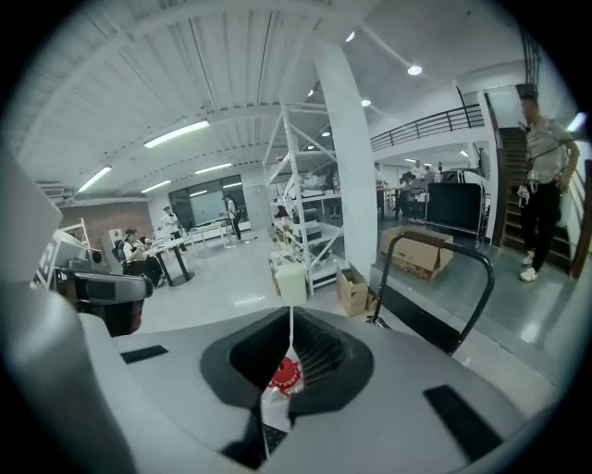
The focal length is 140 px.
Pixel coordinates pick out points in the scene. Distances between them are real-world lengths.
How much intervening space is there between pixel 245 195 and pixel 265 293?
190.14 inches

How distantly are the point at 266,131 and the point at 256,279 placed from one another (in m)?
3.555

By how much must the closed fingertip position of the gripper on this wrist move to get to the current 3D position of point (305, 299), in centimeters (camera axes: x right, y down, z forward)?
(14.3, 57.7, 131.1)

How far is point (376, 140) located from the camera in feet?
19.195

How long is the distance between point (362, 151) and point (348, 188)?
356mm

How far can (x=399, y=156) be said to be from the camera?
17.316 ft

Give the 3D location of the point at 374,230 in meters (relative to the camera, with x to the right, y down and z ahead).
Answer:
(0.796, -0.092, 1.254)

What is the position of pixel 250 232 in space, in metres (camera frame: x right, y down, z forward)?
(-1.657, -0.291, 5.286)

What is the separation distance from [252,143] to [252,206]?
8.490 feet

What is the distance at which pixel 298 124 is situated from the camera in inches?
48.56

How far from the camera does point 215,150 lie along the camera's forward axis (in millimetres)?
3370

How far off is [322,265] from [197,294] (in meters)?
1.963

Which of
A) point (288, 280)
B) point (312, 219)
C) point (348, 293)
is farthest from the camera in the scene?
point (312, 219)

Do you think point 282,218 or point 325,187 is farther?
point 282,218

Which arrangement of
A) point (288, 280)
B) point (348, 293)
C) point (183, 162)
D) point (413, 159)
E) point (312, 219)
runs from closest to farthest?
point (348, 293)
point (288, 280)
point (312, 219)
point (183, 162)
point (413, 159)

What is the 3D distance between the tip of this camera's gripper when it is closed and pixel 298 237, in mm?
1313

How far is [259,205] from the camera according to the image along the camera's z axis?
18.829ft

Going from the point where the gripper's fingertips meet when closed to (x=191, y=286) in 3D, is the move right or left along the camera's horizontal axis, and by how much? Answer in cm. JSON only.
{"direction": "left", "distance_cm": 180.0}

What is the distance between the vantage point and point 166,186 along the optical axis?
468.1cm

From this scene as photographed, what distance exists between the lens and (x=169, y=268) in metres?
2.941

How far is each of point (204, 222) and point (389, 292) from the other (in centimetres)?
665.1

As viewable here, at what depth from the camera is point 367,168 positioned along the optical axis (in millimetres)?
1079

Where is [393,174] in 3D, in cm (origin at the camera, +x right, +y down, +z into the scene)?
(529.2, -346.3, 601.9)

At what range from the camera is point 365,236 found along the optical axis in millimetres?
1252

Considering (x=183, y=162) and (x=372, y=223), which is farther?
(x=183, y=162)

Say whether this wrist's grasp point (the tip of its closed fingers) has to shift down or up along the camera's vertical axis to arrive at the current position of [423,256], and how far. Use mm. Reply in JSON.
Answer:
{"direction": "down", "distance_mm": 85}

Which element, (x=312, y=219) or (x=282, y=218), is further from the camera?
(x=282, y=218)
